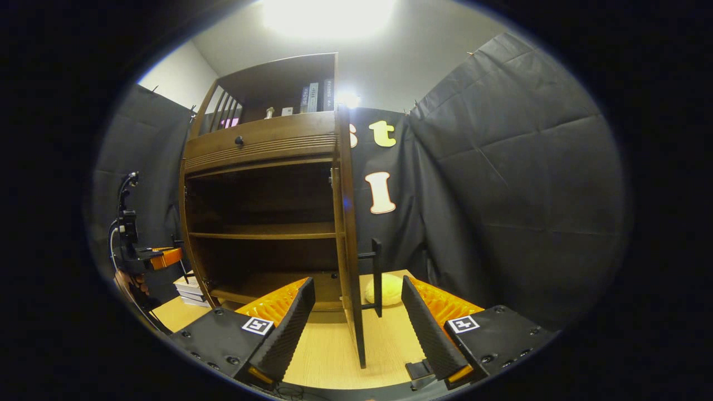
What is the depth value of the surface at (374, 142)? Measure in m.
0.549 m

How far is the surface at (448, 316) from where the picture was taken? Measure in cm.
6.9 cm

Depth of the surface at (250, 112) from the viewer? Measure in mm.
290 mm

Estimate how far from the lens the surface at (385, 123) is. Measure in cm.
57.1 cm

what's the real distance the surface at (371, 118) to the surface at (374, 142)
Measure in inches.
4.4 in

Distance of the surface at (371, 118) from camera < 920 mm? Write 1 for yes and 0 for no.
1

